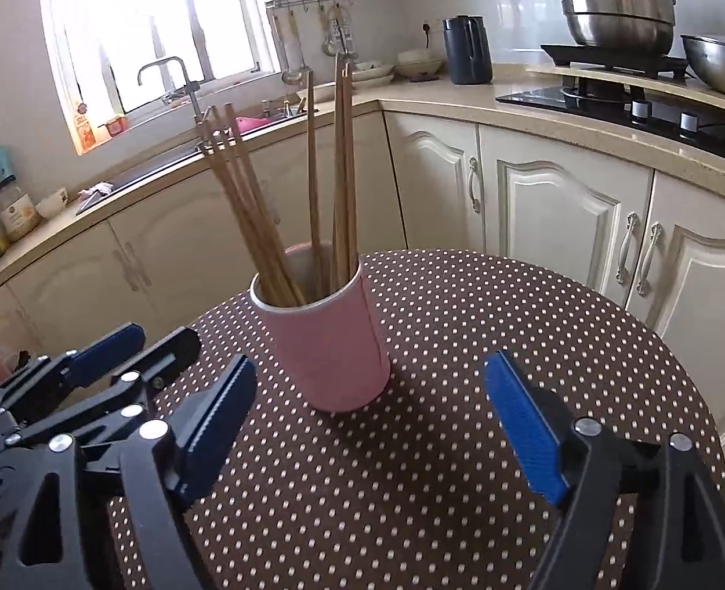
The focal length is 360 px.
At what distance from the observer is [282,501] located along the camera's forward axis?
0.740 feet

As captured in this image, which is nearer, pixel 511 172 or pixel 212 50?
pixel 511 172

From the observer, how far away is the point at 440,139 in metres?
0.836

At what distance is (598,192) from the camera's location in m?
0.506

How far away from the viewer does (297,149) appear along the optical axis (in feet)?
3.112

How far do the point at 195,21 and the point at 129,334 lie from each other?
1586mm

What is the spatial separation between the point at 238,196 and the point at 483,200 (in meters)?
0.700

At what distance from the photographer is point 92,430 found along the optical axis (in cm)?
8.6

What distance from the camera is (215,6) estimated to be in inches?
42.36

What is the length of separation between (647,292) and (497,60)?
1.142m

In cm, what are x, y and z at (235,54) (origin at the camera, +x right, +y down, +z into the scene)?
(-57.5, -103.9, 124.1)

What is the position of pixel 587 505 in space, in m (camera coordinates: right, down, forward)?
(0.042, 0.042, 0.050)

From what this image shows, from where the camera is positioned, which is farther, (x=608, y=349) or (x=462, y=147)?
(x=462, y=147)

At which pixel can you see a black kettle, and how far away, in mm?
(465, 48), 878 mm

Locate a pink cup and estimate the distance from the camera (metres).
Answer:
[329,345], 0.237 metres

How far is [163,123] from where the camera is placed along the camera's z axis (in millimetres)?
1167

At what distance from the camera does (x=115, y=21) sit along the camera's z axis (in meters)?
0.903

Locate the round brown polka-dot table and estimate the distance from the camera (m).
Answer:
(398,514), 0.205 m

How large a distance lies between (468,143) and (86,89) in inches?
60.95

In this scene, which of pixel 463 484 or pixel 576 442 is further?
pixel 463 484
